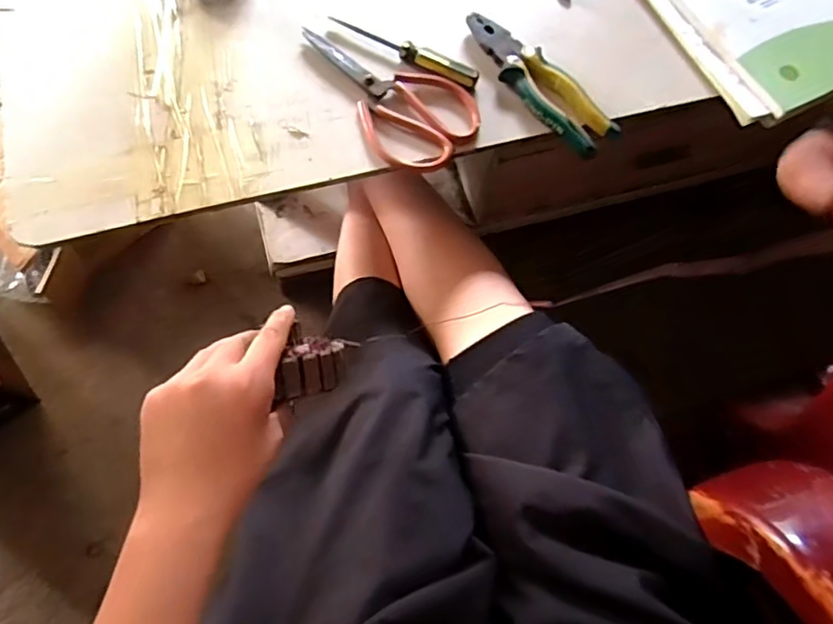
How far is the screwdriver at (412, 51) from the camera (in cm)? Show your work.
Opposite edges: (329, 17), (477, 81)
Actual size across the view ≈ 16.1 cm
Size in pixels = √((477 - 329)² + (81 - 17)²) = 161 px
Focal length ≈ 610 px
Distance = focal length × actual size / size in pixels = 610 × 16.1 / 161 = 61.0 cm
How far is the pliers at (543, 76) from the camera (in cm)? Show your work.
Opposite edges: (467, 16), (597, 147)
Actual size across the view ≈ 18.4 cm
Size in pixels = √((597 - 467)² + (147 - 16)²) = 185 px
Distance = focal length × actual size / size in pixels = 610 × 18.4 / 185 = 60.7 cm
